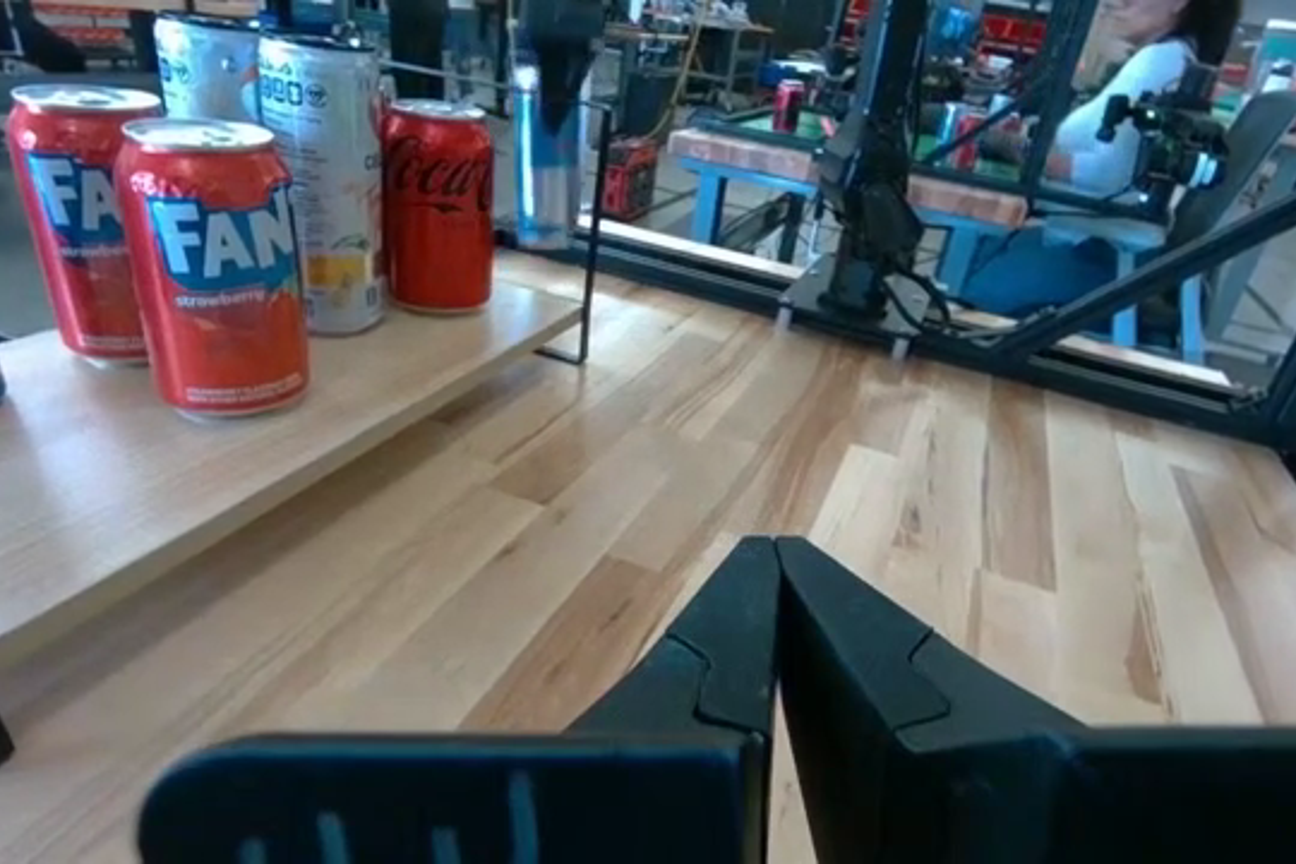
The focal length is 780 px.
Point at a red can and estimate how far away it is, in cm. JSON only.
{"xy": [202, 176], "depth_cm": 29.8}
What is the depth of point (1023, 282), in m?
1.952
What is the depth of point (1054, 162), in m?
1.908
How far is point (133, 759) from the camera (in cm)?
25.2
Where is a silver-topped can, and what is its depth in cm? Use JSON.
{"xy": [207, 46], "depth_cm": 38.2}
